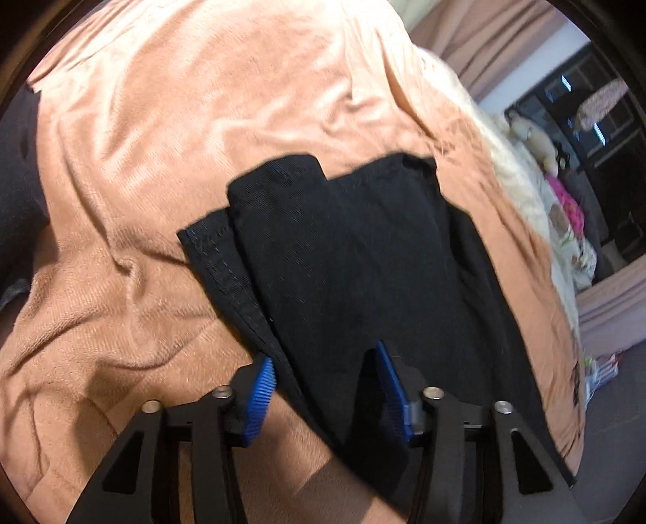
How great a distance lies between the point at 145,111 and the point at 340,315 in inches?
7.80

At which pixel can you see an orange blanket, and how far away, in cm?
(201, 120), 13.7 cm

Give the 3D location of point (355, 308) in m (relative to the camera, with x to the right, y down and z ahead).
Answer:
(0.016, 0.014, 0.125)

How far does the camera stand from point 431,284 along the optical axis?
16.6cm

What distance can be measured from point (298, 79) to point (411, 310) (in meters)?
0.237

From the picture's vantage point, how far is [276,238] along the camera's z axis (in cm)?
11.3

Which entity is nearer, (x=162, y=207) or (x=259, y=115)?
(x=162, y=207)

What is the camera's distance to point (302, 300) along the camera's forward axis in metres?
0.111

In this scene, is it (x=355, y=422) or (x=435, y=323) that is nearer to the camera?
(x=355, y=422)

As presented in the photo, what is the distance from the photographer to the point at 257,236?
110 millimetres

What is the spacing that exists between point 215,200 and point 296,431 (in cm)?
12.2

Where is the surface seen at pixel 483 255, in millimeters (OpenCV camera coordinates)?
(169, -26, 222)

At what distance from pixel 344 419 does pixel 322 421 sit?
0.011 meters

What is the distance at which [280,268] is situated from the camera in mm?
110

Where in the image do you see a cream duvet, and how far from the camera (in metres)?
[525, 181], 0.499 metres

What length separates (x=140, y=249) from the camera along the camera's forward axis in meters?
0.087

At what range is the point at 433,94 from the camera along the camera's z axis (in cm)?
41.4

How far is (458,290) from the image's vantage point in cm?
19.7

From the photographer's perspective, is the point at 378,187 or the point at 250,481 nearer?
the point at 250,481
